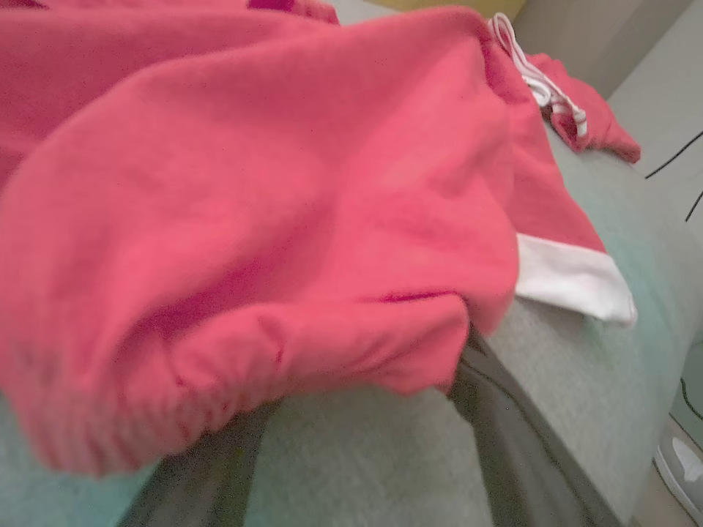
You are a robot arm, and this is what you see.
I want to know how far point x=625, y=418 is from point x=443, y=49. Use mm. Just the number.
190

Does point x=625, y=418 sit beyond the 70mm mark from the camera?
Yes

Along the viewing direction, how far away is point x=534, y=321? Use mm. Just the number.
165

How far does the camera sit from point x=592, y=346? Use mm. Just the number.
180

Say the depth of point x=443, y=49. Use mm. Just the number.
123

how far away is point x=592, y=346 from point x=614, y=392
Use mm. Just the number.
25

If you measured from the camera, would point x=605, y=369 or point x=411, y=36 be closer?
point x=411, y=36

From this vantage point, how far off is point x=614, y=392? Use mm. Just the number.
172

